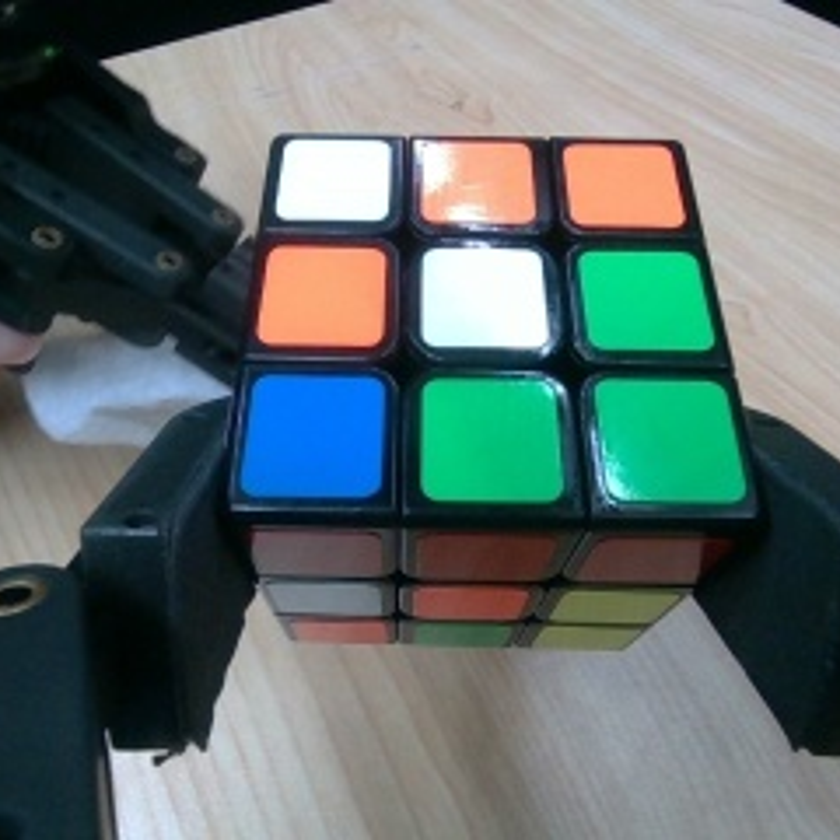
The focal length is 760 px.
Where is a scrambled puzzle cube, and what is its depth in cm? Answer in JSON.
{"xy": [495, 488], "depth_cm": 6.9}
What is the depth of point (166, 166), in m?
0.171
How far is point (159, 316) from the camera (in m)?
0.147
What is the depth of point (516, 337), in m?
0.076
